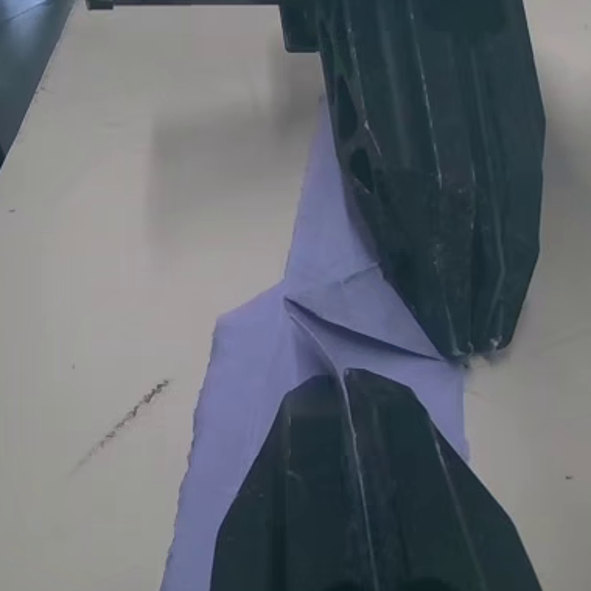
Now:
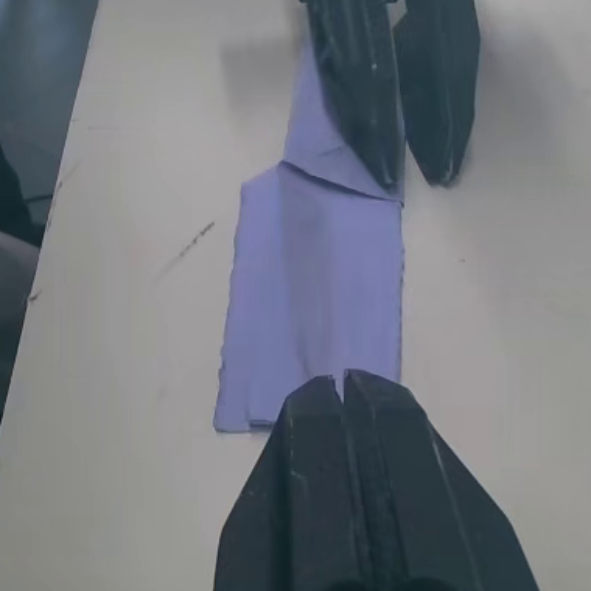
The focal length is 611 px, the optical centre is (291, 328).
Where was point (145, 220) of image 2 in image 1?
[62, 369]
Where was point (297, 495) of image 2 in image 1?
on the gripper
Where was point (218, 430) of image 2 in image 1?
out of view
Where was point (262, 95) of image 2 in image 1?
[264, 177]
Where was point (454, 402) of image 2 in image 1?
out of view
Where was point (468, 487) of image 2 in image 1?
on the gripper
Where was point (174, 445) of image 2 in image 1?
out of view
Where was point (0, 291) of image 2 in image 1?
out of view
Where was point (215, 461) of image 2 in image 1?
out of view
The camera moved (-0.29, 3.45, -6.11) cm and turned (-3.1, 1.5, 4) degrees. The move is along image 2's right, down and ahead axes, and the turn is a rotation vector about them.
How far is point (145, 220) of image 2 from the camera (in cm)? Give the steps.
Same point in image 1: (62, 369)
Lens distortion: small
Corrected for the turn = (62, 369) rotated by (3.1, -1.5, -4) degrees = (47, 353)
Shift in y = 353 - 220 = 133 px
Pixels from centre = 353 - 328 = 25 px
Depth = (focal length * move down - pixels from centre * move ahead) / shift = (611 * 3.45 - 25 * (-6.11)) / 133 = (2107.95 - (-152.75)) / 133 = 2260.7 / 133 = 17.0 cm
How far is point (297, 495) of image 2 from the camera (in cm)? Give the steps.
Same point in image 1: it moves with the camera, so can't triangulate
Depth by eye ~ 6.7 cm
